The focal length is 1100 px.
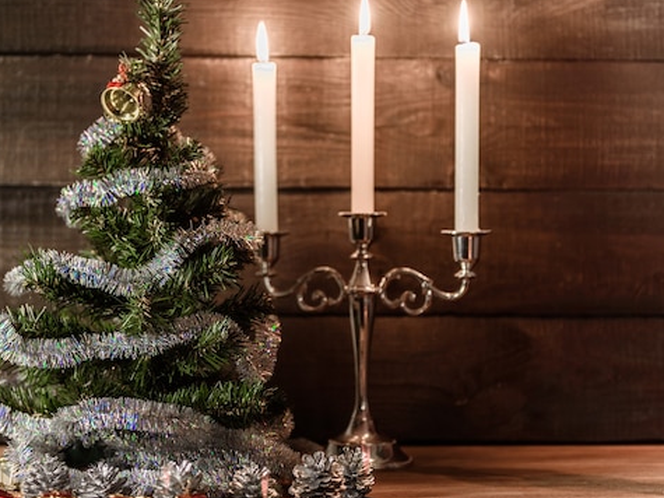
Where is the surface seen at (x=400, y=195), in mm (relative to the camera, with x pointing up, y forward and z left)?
(60, 1226, -76)

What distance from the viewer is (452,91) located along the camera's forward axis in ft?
4.03

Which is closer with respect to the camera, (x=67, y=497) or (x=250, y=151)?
(x=67, y=497)

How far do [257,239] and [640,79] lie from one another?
0.50 metres

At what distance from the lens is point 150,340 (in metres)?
0.94

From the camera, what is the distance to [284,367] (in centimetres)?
123

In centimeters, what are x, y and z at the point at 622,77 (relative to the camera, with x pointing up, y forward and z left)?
(19, 122, -32)

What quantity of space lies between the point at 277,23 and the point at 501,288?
1.27 ft

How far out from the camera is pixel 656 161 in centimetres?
123

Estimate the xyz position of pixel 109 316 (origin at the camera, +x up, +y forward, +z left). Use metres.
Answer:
(-0.06, 0.98, 0.20)

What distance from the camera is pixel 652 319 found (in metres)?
1.23

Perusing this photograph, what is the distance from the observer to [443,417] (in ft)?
4.05

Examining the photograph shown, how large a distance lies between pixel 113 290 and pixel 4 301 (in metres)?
0.32

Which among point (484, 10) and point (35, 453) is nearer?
point (35, 453)

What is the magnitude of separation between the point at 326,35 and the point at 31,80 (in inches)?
13.0

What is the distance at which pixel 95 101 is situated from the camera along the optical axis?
122 centimetres

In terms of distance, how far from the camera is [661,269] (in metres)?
1.23

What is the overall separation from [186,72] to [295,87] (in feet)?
0.40

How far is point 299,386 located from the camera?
1229 millimetres

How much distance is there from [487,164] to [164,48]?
1.33ft

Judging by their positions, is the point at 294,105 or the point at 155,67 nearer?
the point at 155,67
